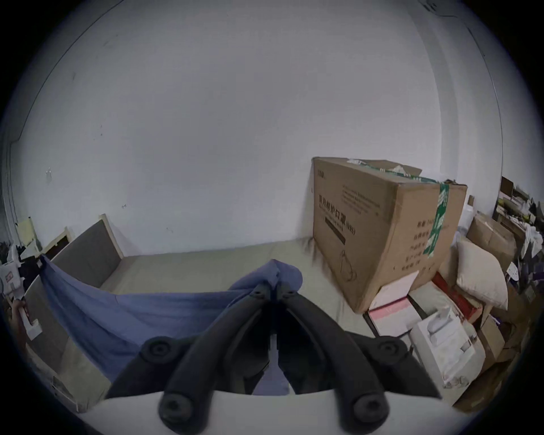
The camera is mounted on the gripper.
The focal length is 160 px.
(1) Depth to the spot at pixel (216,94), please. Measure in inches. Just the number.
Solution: 25.1
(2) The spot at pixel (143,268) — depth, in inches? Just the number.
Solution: 31.9
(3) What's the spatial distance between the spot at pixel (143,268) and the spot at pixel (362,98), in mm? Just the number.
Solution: 1760
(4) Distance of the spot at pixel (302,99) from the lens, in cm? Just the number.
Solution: 69.3
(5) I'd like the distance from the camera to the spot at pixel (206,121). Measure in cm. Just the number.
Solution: 69.4
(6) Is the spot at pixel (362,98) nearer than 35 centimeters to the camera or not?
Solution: nope
